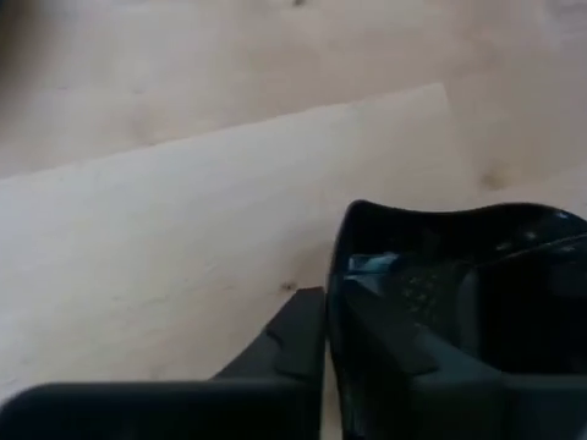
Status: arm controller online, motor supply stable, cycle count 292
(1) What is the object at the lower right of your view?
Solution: It looks like a glossy black dish or container with a curved rim.
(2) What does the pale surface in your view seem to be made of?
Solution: Light-coloured wood
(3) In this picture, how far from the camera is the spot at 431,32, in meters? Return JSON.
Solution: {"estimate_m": 0.160}
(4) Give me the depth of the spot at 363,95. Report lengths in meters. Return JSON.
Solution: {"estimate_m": 0.148}
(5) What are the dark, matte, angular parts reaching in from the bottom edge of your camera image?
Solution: Probably your gripper's fingers
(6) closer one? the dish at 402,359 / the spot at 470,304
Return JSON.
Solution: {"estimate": "dish"}
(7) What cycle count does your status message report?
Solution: The status message reports a cycle count of 292.
